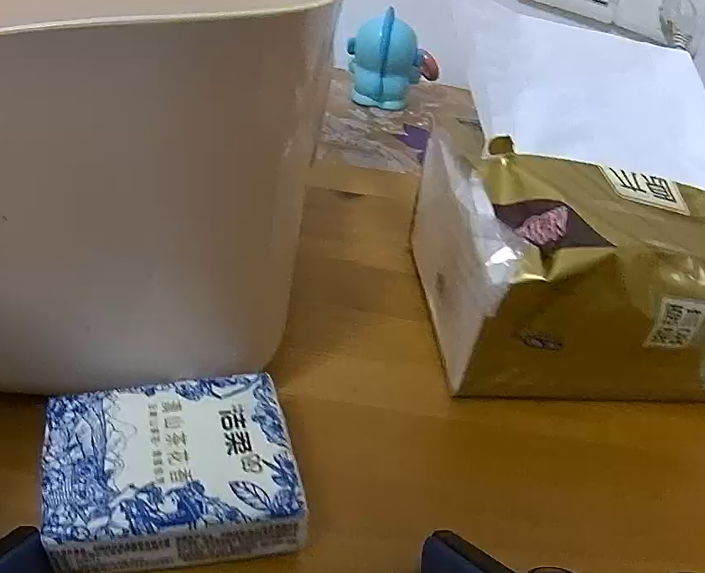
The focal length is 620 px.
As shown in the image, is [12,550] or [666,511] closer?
[12,550]

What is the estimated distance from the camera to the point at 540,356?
19.4 cm

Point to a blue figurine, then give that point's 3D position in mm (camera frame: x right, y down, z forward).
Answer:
(381, 59), at (23, -150, 395)

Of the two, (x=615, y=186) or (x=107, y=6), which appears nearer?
(x=615, y=186)

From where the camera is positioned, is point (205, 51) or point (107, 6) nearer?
point (205, 51)

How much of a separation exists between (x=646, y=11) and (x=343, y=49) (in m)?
0.260

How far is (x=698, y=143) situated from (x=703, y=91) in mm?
33

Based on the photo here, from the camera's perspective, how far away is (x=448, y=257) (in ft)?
0.717

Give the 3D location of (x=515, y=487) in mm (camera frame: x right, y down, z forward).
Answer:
(50, 58, 177)

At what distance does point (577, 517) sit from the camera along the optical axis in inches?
6.72

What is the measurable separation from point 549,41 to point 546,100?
3.3 centimetres

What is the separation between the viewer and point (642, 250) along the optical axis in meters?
0.178

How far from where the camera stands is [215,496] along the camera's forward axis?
0.134m

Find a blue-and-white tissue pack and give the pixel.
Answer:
(172, 466)

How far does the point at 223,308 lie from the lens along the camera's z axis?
155 mm

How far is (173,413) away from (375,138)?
262 millimetres

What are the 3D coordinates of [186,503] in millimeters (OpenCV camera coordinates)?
(-37, 48, 131)

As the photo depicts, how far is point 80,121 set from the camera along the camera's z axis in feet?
0.369

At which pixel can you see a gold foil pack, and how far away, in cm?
(612,281), 17.6 cm

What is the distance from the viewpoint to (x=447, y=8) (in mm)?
470
